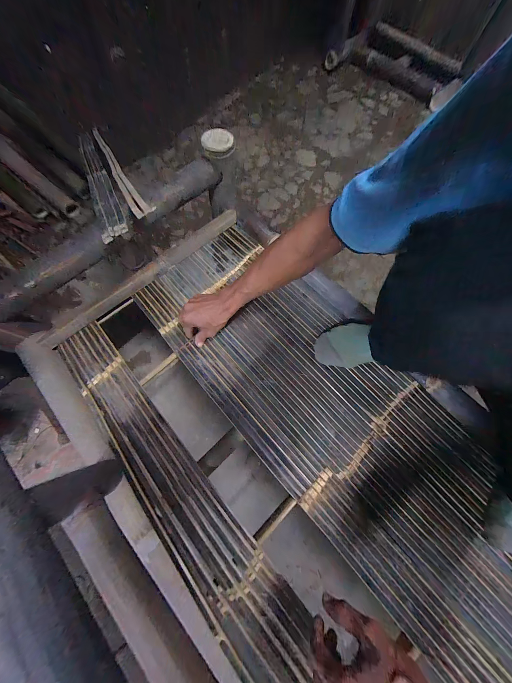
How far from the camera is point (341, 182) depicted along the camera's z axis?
1128mm

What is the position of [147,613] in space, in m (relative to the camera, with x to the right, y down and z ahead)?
(-0.152, 0.380, 0.317)

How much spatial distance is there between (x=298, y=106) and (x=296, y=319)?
1.442 meters

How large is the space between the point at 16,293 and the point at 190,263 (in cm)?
36.8

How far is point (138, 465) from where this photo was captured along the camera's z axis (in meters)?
0.446

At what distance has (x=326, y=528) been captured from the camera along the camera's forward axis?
419mm

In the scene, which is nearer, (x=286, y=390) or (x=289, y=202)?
(x=286, y=390)

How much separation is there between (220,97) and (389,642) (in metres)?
1.990

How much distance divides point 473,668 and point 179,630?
46.4 centimetres

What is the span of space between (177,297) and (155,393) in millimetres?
403

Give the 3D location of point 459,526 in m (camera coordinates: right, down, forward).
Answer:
(0.384, 0.350, 0.427)

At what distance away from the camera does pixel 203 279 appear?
609mm

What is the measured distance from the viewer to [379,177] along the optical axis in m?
0.248

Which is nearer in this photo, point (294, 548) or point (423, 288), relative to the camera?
point (423, 288)

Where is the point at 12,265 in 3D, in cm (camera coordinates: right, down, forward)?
(-48.4, -15.2, 45.0)

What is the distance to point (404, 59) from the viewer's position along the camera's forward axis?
130.4 cm

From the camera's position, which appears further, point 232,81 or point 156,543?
point 232,81

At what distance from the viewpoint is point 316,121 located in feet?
4.424

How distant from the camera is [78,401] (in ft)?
1.658

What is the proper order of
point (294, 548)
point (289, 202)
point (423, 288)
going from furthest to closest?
point (289, 202) → point (294, 548) → point (423, 288)

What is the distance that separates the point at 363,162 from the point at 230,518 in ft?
5.147

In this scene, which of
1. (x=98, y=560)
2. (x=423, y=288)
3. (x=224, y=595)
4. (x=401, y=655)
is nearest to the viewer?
(x=401, y=655)

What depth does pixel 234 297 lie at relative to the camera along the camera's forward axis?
44.0cm
